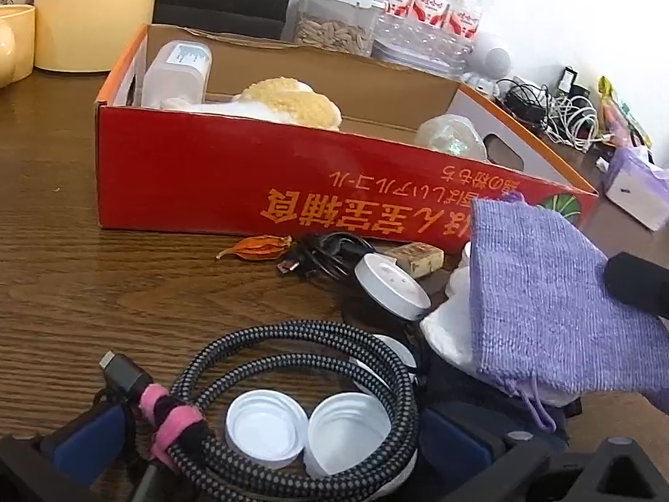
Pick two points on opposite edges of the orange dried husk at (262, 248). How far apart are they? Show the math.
True size ~ 3.3 cm
Opposite edges: (226, 248), (289, 248)
Size in the image = 289 - 226 = 63 px
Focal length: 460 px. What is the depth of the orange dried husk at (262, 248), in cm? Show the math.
Depth = focal length * true size / size in the image = 460 * 3.3 / 63 = 24.1 cm
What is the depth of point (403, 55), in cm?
56.7
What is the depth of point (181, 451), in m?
0.13
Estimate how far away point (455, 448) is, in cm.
11.3
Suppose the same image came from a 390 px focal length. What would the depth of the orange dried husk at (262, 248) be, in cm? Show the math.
Depth = focal length * true size / size in the image = 390 * 3.3 / 63 = 20.4 cm
